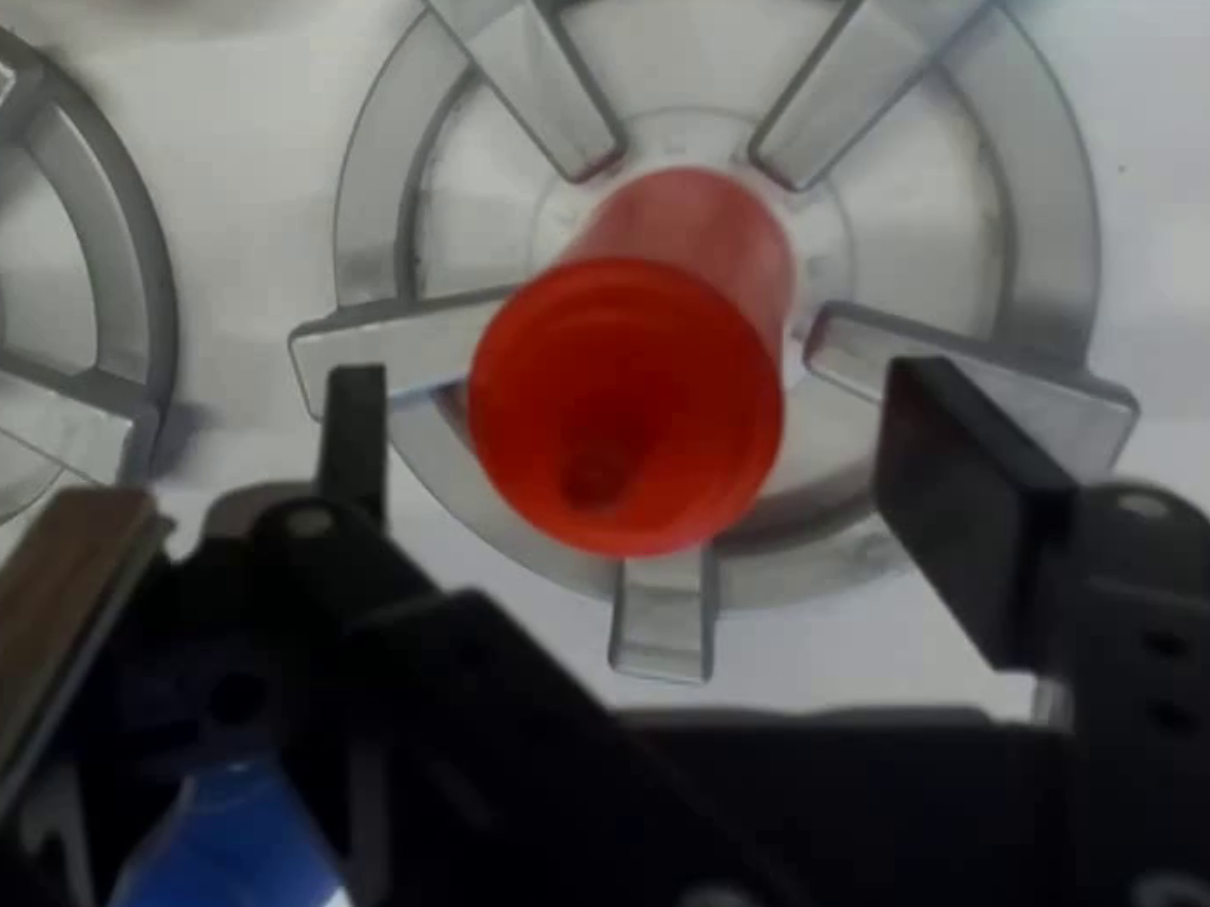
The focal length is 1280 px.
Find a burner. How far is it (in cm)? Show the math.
Location: (634, 16)
Endpoints: (294, 352), (1093, 192)
Size in pixels = sqrt((1093 - 294)^2 + (352 - 192)^2) = 815 px
Physical size: about 13.9 cm
Depth = focal length * physical size / size in pixels = 1280 * 13.9 / 815 = 21.8 cm
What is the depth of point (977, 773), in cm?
8.7
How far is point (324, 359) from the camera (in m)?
0.237
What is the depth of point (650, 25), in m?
0.224
